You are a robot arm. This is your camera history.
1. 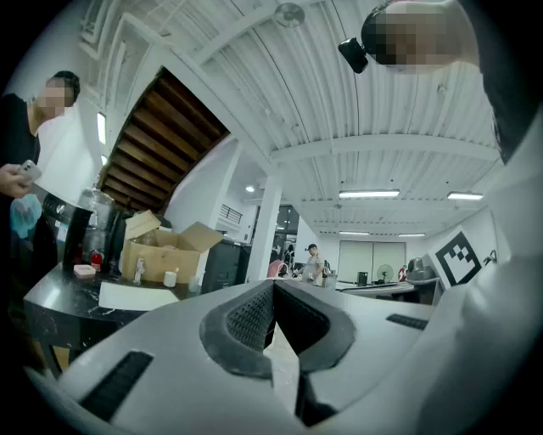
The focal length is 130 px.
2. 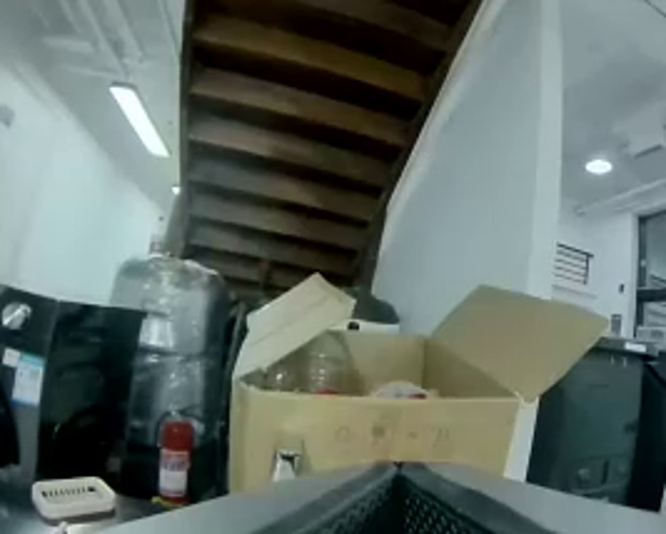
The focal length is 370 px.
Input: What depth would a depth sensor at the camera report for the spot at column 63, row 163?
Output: 2.81 metres
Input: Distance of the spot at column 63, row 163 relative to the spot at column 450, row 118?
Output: 3.01 metres
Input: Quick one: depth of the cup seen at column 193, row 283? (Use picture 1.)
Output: 0.76 metres
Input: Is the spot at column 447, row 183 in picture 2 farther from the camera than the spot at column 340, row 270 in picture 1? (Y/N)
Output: N
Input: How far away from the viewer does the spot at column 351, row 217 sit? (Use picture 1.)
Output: 3.92 metres
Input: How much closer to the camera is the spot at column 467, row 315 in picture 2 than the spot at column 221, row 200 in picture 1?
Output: 0.33 metres
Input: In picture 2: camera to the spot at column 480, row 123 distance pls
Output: 1.50 metres
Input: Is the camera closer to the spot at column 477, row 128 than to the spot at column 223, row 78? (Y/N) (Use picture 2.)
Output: Y
